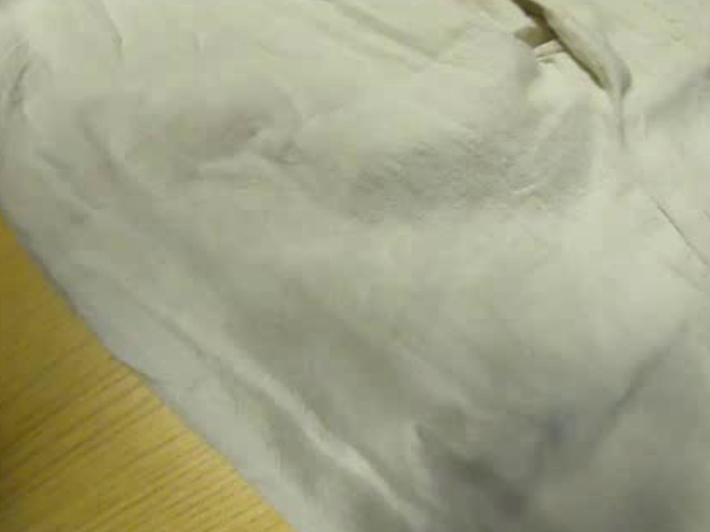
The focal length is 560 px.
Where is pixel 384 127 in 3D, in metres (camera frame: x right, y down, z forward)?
(0.008, -0.053, 0.179)

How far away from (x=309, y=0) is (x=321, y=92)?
7.5 cm

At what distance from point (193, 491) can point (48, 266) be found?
0.341 ft

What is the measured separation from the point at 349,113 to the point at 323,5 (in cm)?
8.2

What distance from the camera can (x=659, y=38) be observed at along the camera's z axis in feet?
0.729

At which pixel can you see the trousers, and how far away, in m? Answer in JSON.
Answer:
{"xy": [483, 271], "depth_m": 0.159}

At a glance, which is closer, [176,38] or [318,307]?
[318,307]

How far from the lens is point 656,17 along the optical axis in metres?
0.231

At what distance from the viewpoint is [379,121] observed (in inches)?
7.09

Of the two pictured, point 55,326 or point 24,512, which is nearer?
point 24,512

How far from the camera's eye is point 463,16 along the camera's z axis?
214 millimetres

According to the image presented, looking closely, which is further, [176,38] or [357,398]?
[176,38]

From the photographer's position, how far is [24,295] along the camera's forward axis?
0.174 m

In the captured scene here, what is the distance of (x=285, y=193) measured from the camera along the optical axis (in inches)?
6.94

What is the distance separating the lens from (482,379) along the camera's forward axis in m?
0.142

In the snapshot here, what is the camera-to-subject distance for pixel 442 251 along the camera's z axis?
0.163 meters

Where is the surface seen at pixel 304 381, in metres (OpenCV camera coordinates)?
(-0.014, 0.035, 0.148)

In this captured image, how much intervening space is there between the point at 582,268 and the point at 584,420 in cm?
5.4
